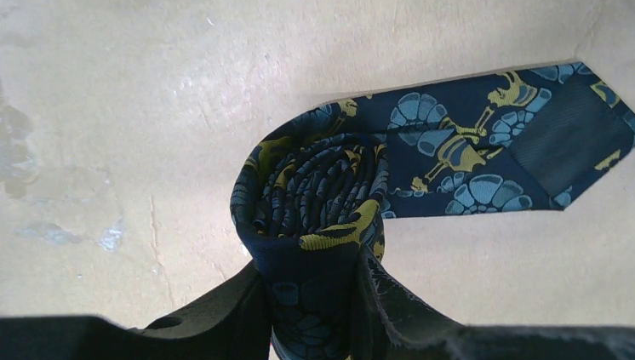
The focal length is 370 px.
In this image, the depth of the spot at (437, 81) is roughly 0.184 m.
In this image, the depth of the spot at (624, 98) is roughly 0.176 m.
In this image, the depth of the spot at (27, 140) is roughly 0.221 m.
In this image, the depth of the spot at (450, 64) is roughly 0.181 m.
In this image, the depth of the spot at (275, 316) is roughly 0.117 m.
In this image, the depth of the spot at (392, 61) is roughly 0.183 m.
